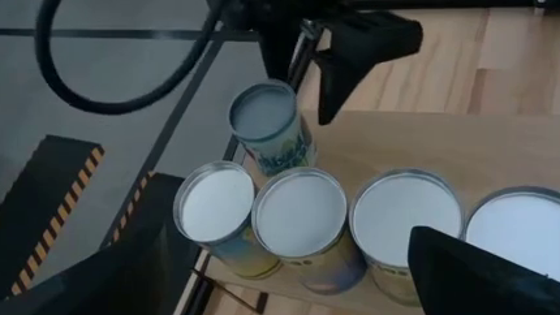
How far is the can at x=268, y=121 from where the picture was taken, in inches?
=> Roughly 14.2 in.
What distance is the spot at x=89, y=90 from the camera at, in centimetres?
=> 244.7 cm.
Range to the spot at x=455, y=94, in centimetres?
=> Maybe 58.9 cm.
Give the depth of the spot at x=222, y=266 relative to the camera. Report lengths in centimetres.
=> That's 38.8 cm.
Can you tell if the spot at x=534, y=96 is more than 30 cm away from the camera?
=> yep
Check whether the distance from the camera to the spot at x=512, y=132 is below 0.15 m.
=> nope
